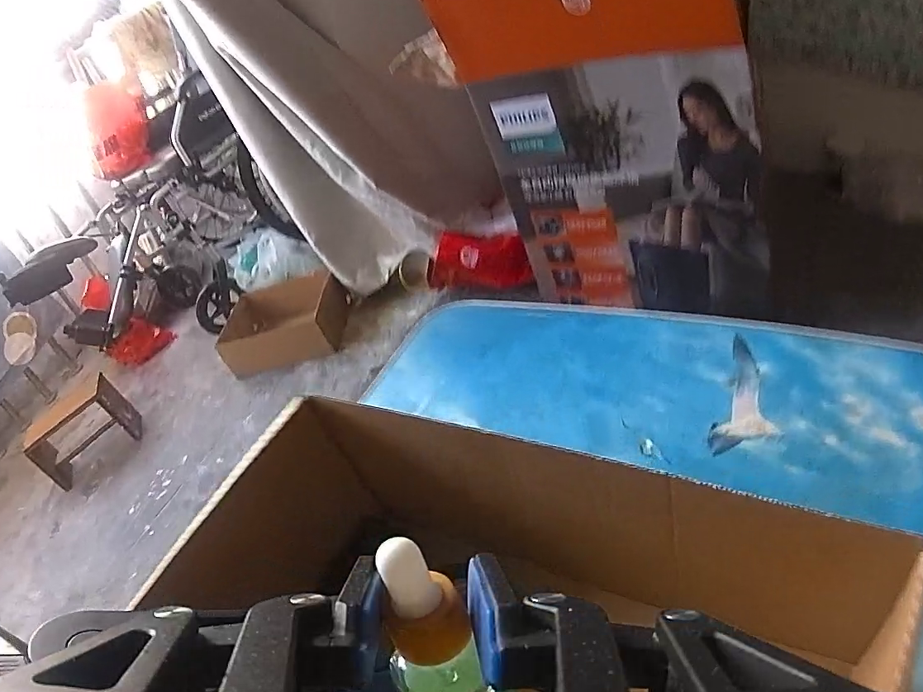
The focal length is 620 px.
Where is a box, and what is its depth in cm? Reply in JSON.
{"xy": [297, 322], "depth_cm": 141.9}
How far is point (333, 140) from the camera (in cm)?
114.4
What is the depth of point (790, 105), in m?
1.136
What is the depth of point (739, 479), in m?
0.344
